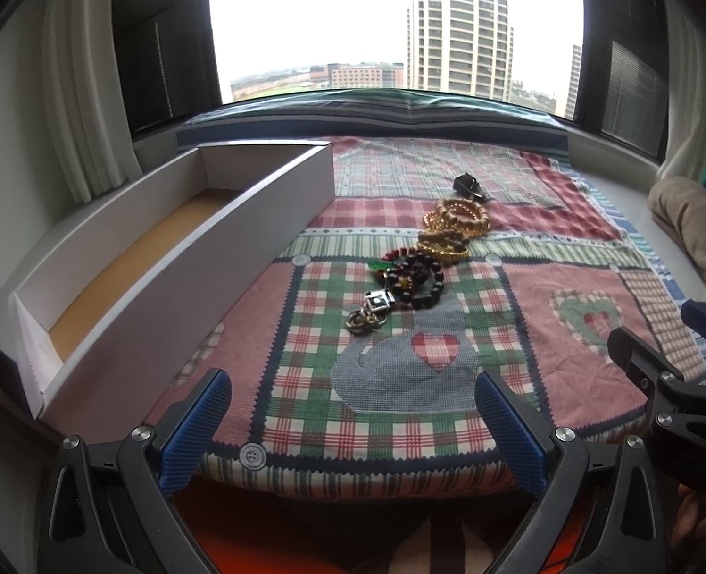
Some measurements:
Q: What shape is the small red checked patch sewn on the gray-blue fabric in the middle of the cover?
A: A heart
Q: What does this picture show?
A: A gripper's view of a patchwork-covered surface by a window, with an open box and a line of jewelry-like items on it.
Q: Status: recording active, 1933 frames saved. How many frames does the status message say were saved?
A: 1933 frames
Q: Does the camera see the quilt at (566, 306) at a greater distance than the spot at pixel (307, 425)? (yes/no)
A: yes
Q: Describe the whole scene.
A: A patchwork cover with plaid and pink patches is spread over a surface in front of a window, with tall buildings visible outside. A long, open white box sits on the left, and beaded and gold-colored loops lie in a line near the middle. Black gripper parts with blue pads reach in from the bottom of the view.
